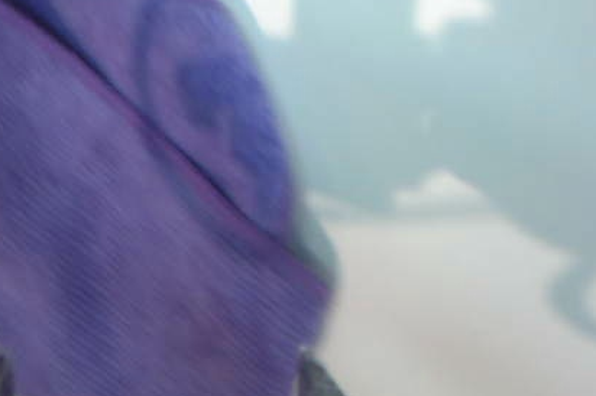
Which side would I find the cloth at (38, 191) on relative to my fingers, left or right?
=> left
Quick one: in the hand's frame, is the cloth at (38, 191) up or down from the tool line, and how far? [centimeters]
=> 4.3 down
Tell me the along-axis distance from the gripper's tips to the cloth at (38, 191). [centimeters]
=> 9.0
